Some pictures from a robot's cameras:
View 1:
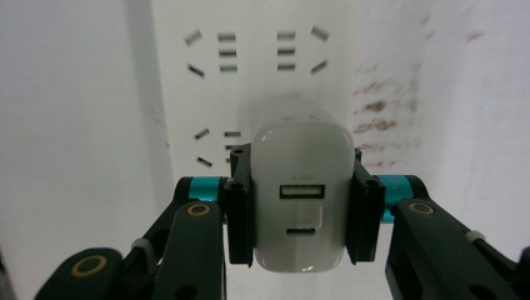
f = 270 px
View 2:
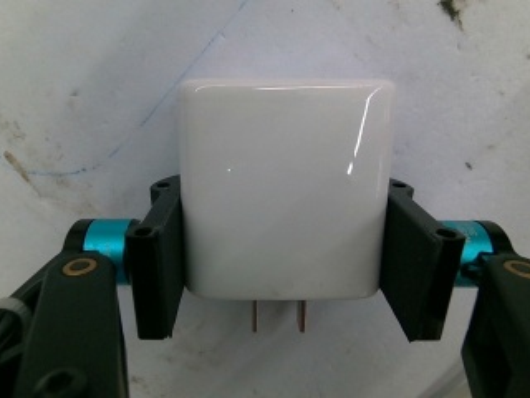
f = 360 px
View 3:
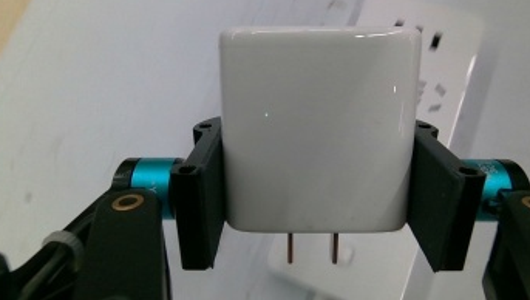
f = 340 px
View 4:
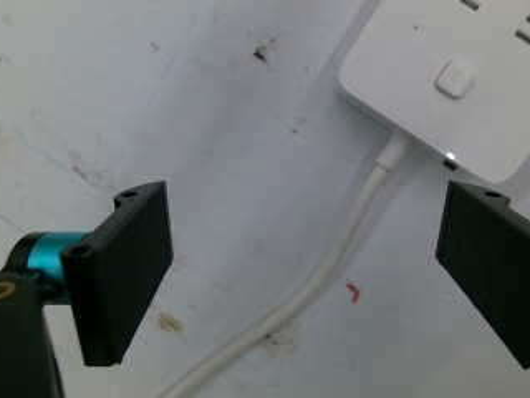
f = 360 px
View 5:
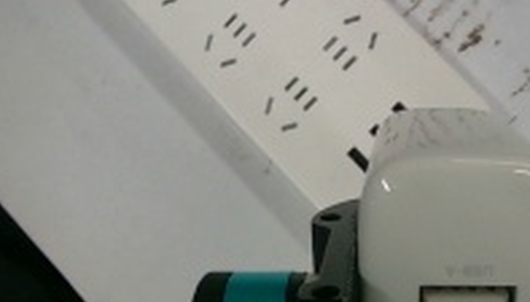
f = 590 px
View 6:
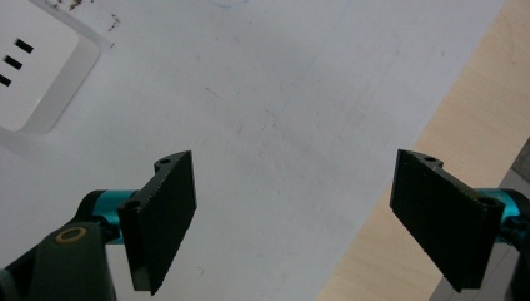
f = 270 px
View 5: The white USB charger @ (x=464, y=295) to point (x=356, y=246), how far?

2.0 cm

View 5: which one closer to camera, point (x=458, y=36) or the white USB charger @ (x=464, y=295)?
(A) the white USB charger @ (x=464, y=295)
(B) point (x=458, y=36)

A

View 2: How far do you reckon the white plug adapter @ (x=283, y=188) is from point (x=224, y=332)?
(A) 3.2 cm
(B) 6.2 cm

B

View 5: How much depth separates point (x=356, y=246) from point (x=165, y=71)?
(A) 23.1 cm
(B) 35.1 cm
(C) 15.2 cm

A

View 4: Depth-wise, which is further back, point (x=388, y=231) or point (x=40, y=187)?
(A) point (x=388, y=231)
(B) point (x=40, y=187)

B

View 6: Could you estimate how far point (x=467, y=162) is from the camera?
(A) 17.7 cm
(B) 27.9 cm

B

